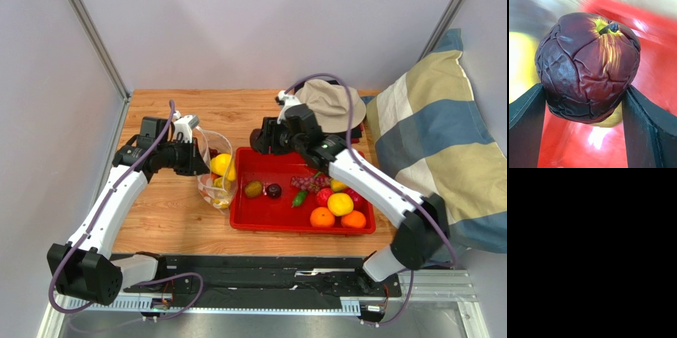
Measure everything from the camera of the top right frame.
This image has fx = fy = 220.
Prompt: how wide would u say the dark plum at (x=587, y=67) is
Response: 58 millimeters

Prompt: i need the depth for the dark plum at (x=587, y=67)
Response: 115 millimeters

